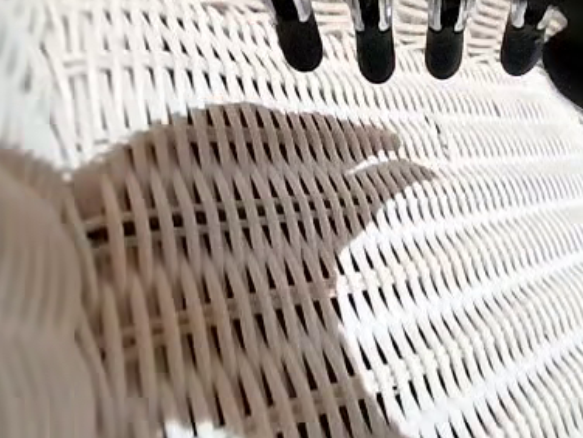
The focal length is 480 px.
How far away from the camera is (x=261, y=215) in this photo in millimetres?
180

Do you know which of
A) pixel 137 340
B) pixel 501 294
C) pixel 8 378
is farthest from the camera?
pixel 501 294

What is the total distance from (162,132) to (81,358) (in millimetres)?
78

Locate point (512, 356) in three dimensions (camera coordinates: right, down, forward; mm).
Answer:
(90, 56, 188)

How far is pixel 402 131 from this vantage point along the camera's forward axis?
0.225 metres

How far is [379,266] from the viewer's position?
7.26 inches

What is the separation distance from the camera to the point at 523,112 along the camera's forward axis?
0.271 meters

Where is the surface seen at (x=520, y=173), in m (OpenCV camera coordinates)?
(0.122, -0.024, 0.243)

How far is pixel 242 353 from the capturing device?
0.160 m

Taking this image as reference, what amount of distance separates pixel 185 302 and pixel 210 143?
57 millimetres

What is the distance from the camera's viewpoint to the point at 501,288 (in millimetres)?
203

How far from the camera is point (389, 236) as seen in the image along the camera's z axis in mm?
193

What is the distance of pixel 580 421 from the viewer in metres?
0.184

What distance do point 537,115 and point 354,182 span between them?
0.500 feet

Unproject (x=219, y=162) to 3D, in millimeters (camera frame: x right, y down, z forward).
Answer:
(-25, -21, 182)

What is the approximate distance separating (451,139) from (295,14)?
12.9 cm

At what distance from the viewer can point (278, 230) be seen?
0.582ft

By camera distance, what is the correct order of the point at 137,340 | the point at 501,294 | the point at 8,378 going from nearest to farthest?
1. the point at 8,378
2. the point at 137,340
3. the point at 501,294

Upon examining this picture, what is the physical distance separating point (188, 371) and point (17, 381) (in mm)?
51

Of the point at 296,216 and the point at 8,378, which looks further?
the point at 296,216

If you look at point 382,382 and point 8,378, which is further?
point 382,382

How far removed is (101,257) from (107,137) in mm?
42

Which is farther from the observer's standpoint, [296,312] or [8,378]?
[296,312]
